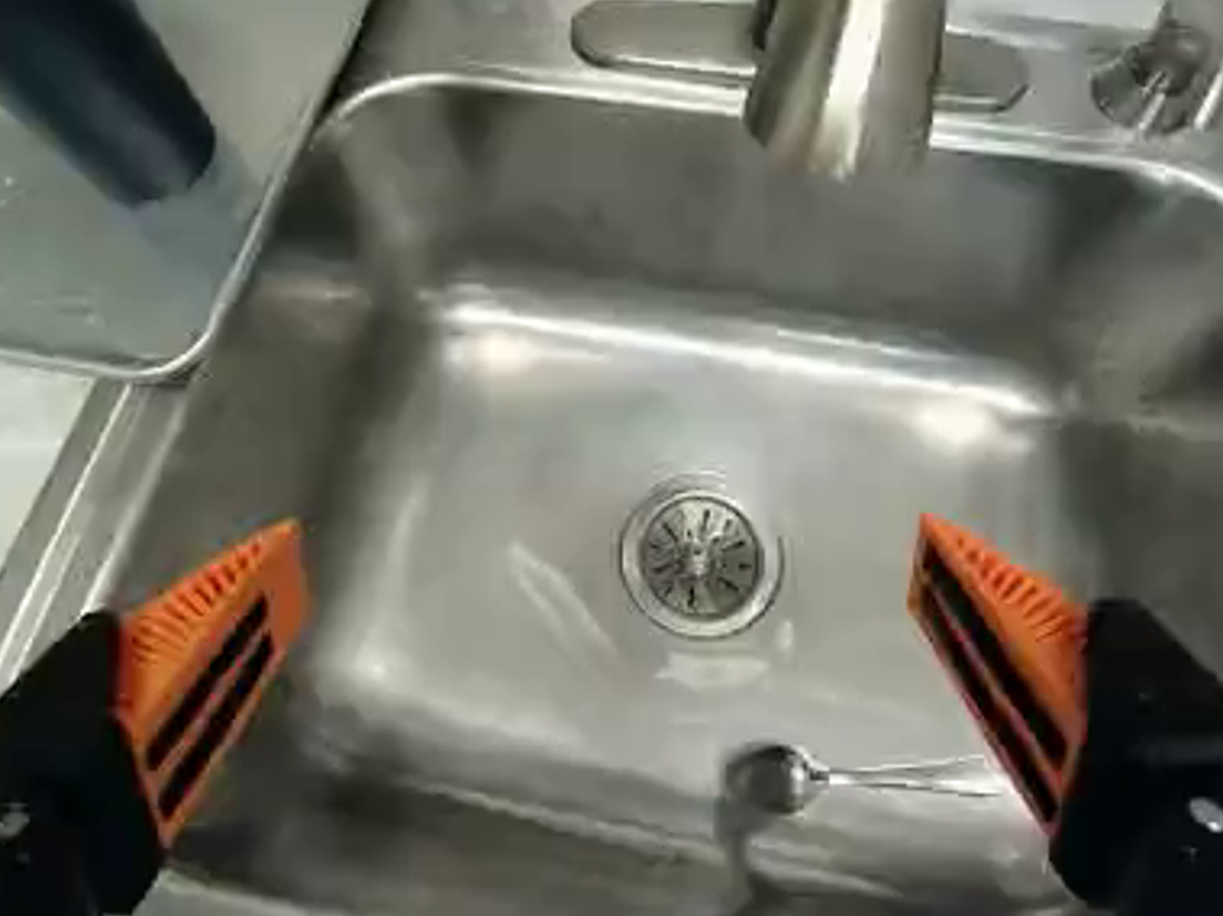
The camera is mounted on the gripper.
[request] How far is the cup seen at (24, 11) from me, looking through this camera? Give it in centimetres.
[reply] The depth is 30.6 centimetres.
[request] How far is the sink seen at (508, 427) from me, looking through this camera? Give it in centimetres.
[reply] The depth is 58.2 centimetres.
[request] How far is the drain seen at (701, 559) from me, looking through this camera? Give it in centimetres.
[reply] The depth is 54.7 centimetres.
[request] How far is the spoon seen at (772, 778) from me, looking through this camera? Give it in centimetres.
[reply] The depth is 48.7 centimetres.
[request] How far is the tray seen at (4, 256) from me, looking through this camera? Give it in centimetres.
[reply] The depth is 40.2 centimetres.
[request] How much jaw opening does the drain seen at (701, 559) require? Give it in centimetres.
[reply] That'd be about 11.0 centimetres.
